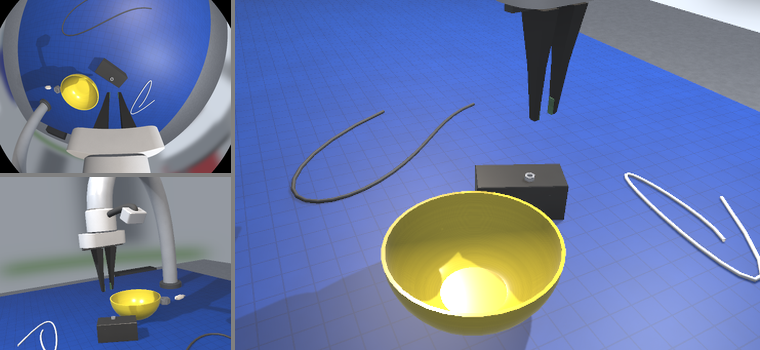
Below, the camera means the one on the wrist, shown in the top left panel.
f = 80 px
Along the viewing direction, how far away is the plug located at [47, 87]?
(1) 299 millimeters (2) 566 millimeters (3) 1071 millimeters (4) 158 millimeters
1
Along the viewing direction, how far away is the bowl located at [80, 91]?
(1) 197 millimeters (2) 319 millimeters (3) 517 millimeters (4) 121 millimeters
2
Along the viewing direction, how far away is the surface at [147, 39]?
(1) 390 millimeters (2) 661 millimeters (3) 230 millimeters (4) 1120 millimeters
3
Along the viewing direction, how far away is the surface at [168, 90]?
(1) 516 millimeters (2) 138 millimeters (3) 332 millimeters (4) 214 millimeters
3
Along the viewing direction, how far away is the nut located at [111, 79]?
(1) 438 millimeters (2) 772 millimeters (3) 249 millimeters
3
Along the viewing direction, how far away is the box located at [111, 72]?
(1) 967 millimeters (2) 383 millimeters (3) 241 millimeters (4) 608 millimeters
3
